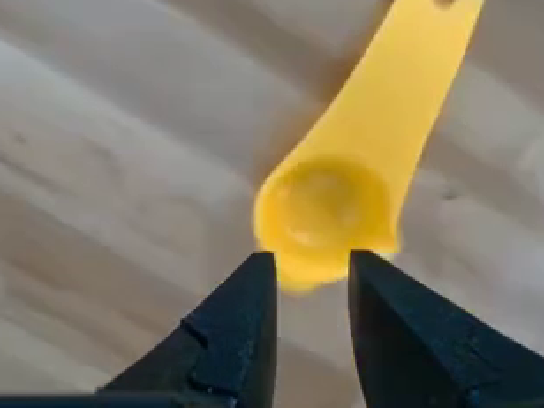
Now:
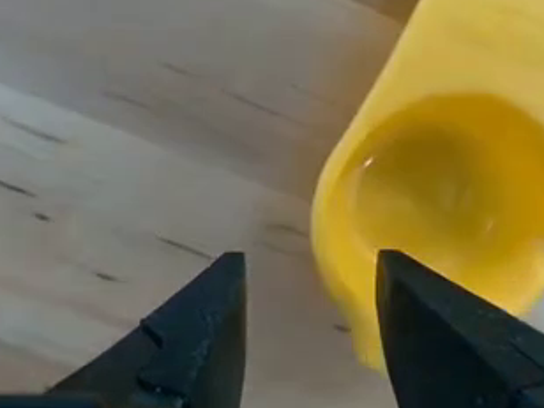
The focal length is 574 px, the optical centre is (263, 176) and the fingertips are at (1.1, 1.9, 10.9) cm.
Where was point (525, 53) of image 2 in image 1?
[379, 144]
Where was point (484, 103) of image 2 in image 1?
[356, 164]
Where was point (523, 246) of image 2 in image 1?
[368, 239]
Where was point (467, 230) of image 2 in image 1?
[340, 226]
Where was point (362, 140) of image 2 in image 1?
[288, 169]
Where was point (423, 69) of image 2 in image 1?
[328, 138]
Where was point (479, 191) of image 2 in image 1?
[349, 208]
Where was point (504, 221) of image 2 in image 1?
[360, 226]
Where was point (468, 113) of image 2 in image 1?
[348, 168]
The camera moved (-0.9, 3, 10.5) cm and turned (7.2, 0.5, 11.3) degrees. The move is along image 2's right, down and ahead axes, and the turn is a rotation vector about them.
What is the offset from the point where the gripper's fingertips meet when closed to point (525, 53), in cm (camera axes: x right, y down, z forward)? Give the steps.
Match in image 1: (379, 144)
Lens distortion: small
Corrected for the turn = (379, 144) rotated by (-7.2, -0.5, -11.3) degrees = (372, 194)
Disparity in x = 372 − 525 = -153 px
Pixels from centre = 372 − 263 = 109 px
Depth = (focal length × move right − pixels from centre × move ahead) ÷ disparity = (574 × (-0.9) − 109 × 10.5) ÷ (-153) = (-516.6 − 1144.5) ÷ (-153) = -1661.1 ÷ (-153) = 10.9 cm
Right of the camera = (x − centre x) × depth ÷ focal length = (525 − 263) × 10.9 ÷ 574 = 5.0 cm
Down from the camera = (y − centre y) × depth ÷ focal length = (53 − 176) × 10.9 ÷ 574 = -2.3 cm
From the fingertips = (right, down, depth) − fingertips = (5.0, -2.3, 10.9) − (1.1, 1.9, 10.9) = (3.9, -4.2, 0.0) cm
Between the fingers? no
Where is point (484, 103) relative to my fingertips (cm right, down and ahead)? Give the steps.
Match in image 1: (356, 164)
Lens distortion: small
Corrected for the turn = (356, 164) rotated by (-7.2, -0.5, -11.3) degrees = (354, 218)
Disparity in x = 354 − 484 = -130 px
Pixels from centre = 354 − 263 = 91 px
Depth = (focal length × move right − pixels from centre × move ahead) ÷ disparity = (574 × (-0.9) − 91 × 10.5) ÷ (-130) = (-516.6 − 955.5) ÷ (-130) = -1472.1 ÷ (-130) = 11.3 cm
Right of the camera = (x − centre x) × depth ÷ focal length = (484 − 263) × 11.3 ÷ 574 = 4.4 cm
Down from the camera = (y − centre y) × depth ÷ focal length = (103 − 176) × 11.3 ÷ 574 = -1.4 cm
From the fingertips = (right, down, depth) − fingertips = (4.4, -1.4, 11.3) − (1.1, 1.9, 10.9) = (3.3, -3.3, 0.4) cm
Between the fingers? no
